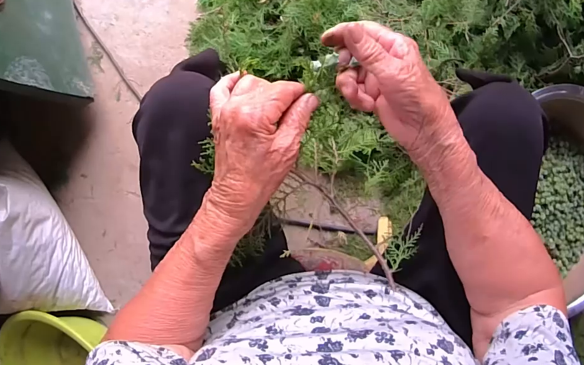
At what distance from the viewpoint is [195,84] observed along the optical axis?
369mm

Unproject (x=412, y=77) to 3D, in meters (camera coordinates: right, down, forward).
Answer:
(0.096, -0.078, 0.279)

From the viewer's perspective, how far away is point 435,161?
0.304 meters

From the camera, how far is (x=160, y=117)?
14.26 inches

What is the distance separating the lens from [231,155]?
28.8 centimetres

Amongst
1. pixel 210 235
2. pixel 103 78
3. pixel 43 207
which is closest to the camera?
pixel 210 235

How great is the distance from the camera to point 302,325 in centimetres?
31.9

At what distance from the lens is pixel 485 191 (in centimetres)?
29.6

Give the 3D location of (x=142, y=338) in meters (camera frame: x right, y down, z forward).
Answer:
(-0.125, 0.143, 0.299)

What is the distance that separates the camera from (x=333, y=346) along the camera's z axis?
0.921 feet

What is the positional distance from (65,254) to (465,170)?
855mm

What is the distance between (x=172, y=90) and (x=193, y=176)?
0.090 metres

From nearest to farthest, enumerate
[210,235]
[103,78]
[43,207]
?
[210,235] < [43,207] < [103,78]

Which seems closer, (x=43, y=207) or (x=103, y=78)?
(x=43, y=207)

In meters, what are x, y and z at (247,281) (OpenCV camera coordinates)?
(-0.047, 0.110, 0.410)

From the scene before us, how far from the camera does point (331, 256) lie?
0.536 metres

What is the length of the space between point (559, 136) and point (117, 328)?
2.783 ft

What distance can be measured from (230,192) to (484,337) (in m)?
0.271

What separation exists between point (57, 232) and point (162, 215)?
0.580 metres

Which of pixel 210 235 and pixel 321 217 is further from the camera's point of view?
pixel 321 217

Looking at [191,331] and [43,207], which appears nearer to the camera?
[191,331]

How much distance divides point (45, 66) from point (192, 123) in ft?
1.747

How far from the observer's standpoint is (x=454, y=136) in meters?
0.289
